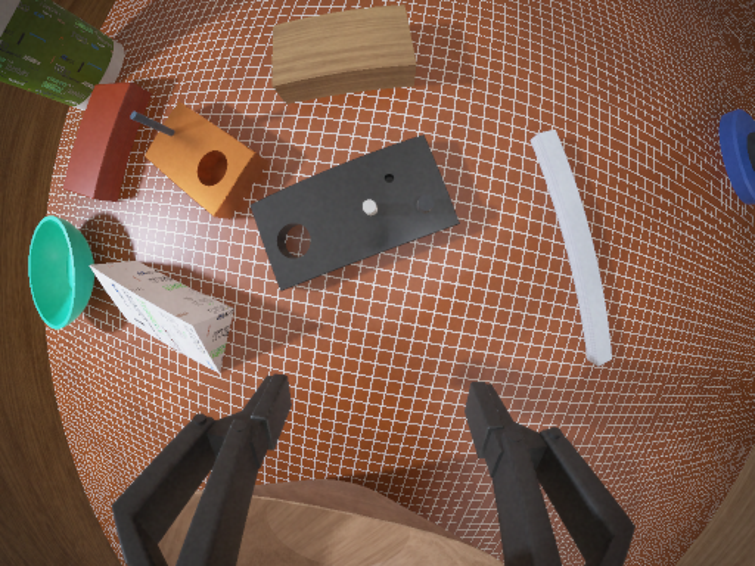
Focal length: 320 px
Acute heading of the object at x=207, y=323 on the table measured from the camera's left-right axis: 20°
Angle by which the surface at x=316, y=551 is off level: 1°
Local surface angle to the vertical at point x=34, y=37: 0°
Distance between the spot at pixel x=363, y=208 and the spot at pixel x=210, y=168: 0.101 m
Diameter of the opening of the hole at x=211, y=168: 0.021 m
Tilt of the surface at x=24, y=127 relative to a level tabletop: 90°
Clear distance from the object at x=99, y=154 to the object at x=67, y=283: 0.021 m
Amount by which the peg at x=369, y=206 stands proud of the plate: 0.012 m
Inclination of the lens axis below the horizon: 83°
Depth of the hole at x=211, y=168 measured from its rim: 0.016 m
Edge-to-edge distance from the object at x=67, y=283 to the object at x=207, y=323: 0.028 m
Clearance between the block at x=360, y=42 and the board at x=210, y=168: 0.034 m
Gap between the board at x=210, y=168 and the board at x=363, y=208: 0.012 m
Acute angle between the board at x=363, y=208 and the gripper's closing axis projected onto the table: 23°
